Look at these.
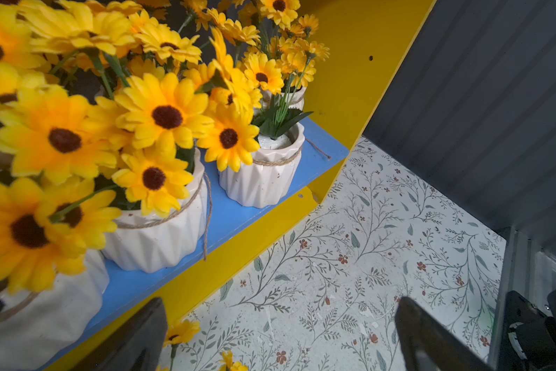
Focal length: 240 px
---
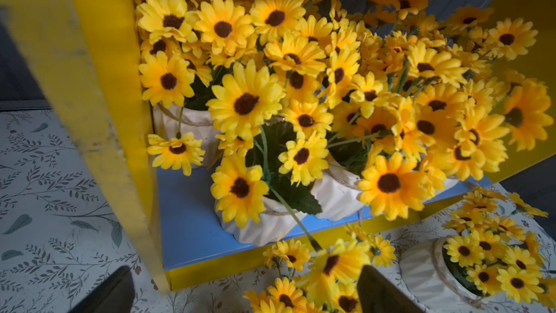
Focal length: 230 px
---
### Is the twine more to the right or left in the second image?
Right

